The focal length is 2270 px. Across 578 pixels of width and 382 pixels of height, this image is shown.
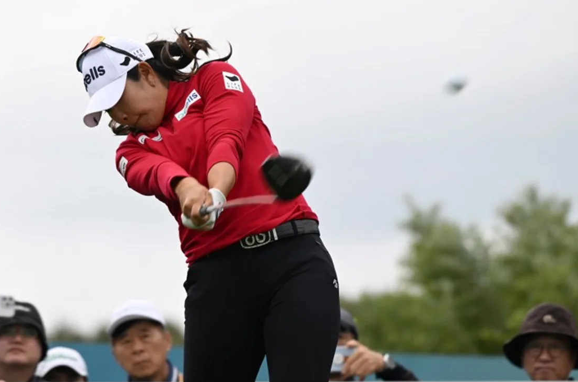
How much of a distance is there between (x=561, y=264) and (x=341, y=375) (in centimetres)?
6175

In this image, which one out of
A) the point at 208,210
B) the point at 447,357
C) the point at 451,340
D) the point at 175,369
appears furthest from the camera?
the point at 451,340

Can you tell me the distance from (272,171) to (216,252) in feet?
2.27

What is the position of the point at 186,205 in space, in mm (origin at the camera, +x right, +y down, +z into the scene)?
(-336, 46, 7407)

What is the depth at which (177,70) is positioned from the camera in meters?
8.64

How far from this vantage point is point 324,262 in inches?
317

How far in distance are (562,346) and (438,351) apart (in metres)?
55.0

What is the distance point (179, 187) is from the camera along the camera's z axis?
769cm

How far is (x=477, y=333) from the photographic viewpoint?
240ft

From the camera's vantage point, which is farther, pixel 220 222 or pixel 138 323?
pixel 138 323

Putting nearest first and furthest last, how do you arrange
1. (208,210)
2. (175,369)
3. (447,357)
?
(208,210) < (175,369) < (447,357)

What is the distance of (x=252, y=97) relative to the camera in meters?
8.53

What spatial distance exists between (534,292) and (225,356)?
66554 millimetres

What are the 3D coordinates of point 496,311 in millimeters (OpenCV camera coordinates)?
(6817, 3940, 74418)

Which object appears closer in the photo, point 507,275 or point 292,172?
point 292,172

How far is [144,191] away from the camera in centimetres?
834

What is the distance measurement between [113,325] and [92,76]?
264 inches

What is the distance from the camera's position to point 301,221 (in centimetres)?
820

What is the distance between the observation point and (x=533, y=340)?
1440 centimetres

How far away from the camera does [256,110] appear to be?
8.68 metres

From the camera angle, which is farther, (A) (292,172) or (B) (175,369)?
(B) (175,369)

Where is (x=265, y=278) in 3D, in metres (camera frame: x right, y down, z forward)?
(-0.08, 0.30, 7.90)

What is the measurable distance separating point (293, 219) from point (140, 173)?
23.1 inches
